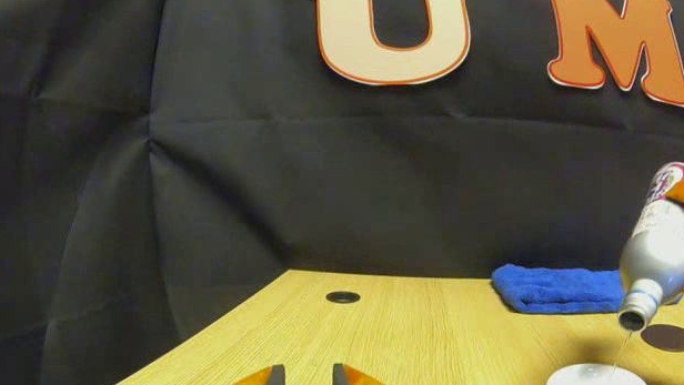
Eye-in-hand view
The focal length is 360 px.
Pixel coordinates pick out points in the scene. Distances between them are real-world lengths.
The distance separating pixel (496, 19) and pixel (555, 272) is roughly 54.4 cm.
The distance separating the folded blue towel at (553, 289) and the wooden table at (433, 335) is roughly 24.2 cm.
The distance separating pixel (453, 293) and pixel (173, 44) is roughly 79.0 cm.
